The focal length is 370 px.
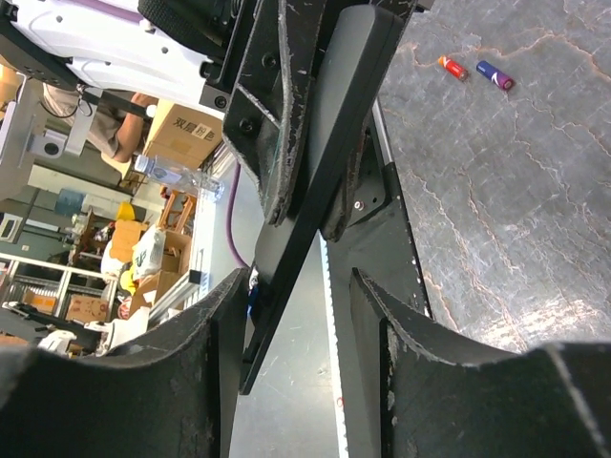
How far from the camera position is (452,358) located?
6.3cm

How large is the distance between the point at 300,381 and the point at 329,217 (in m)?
0.349

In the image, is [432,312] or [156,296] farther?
[156,296]

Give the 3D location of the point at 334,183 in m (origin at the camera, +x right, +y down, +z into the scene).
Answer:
(0.010, -0.014, 0.118)

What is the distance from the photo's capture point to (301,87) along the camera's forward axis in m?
0.126

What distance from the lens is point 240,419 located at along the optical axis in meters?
0.498

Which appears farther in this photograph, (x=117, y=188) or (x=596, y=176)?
(x=117, y=188)

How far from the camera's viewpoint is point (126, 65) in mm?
343

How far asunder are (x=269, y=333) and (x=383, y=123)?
364 mm

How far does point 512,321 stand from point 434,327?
214 millimetres

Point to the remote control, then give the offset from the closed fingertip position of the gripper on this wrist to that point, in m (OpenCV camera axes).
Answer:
[333, 153], offset (0.011, -0.042, -0.035)

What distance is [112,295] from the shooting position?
3.880 metres

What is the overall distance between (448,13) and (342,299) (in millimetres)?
337

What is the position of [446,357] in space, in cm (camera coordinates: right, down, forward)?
(2.5, 2.2, 6.4)

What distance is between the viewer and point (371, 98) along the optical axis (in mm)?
109

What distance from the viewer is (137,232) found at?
3695 mm

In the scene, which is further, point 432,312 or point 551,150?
point 432,312

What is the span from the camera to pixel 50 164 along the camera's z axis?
184.87 inches
